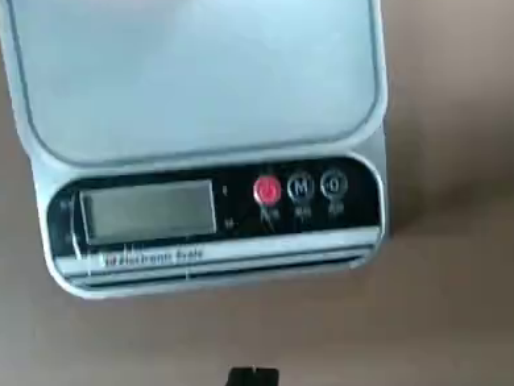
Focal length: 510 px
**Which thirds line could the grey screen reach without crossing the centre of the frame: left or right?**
Left.

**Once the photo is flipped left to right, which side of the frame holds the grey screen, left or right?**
Right.

